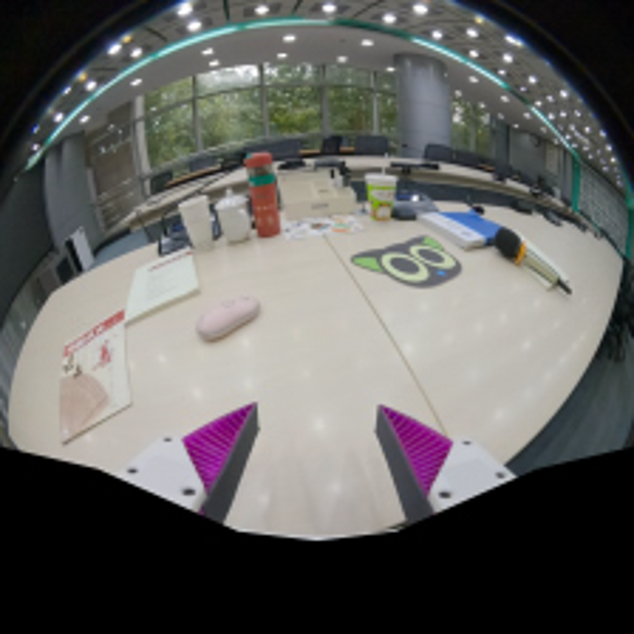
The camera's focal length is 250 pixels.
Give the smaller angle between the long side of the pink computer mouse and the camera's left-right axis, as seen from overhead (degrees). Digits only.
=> 43
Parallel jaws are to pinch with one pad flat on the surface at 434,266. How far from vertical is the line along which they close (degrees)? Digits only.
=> 1
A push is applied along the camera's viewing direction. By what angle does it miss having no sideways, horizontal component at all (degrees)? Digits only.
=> 48
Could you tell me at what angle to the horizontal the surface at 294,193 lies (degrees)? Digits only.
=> 33
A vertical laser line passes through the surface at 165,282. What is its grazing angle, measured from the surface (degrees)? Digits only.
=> 89
